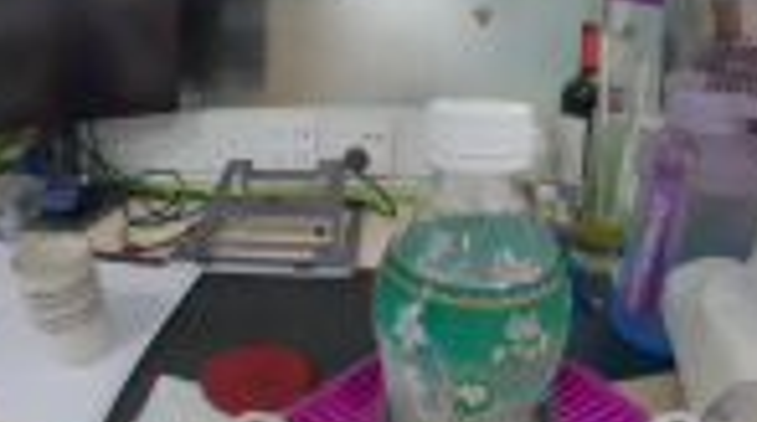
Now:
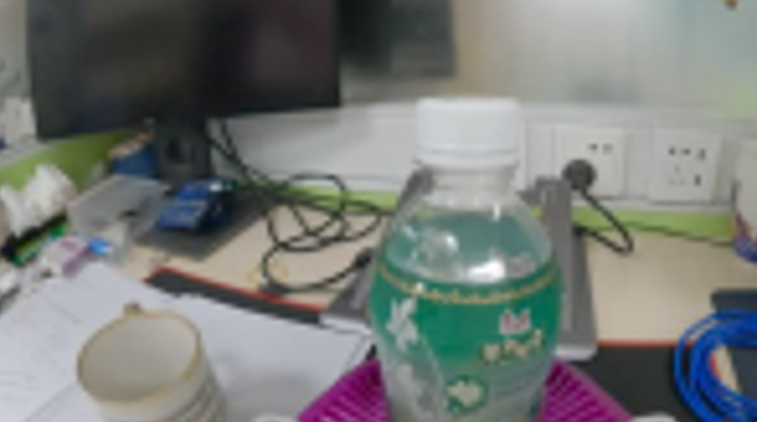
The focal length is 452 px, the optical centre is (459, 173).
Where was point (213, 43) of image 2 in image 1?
[88, 58]
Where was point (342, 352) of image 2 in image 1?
[181, 281]
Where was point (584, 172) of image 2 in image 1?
[358, 156]
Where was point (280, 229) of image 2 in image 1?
[132, 212]
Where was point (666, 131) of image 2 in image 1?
[425, 121]
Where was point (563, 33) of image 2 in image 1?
[347, 50]
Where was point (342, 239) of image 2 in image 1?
[178, 217]
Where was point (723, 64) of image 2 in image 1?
[476, 68]
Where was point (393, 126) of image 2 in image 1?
[218, 126]
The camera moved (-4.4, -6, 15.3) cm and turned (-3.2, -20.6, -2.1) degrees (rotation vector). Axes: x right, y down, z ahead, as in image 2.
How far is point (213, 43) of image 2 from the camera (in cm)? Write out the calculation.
Match in image 1: (88, 58)
Lens distortion: too large to triangulate
Estimated depth ~ 47.6 cm
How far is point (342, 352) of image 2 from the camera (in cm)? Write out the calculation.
Match in image 1: (181, 281)
Lens distortion: too large to triangulate
Estimated depth ~ 32.0 cm
